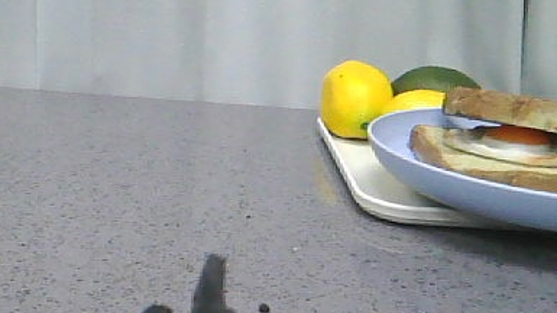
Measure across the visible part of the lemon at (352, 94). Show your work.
Real span ≈ 6.8 cm
Opposite edges: (330, 130), (371, 65)
Span in the image = √((371 − 330)² + (130 − 65)²) = 77 px
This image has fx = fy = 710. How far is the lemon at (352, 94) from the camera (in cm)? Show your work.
Distance from the camera = focal length × real span / span in the image = 710 × 6.8 / 77 = 62.7 cm
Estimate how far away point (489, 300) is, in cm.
36.4
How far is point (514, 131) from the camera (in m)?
0.468
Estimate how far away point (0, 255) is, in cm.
38.5
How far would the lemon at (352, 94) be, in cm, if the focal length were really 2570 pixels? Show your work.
Distance from the camera = focal length × real span / span in the image = 2570 × 6.8 / 77 = 227.0 cm
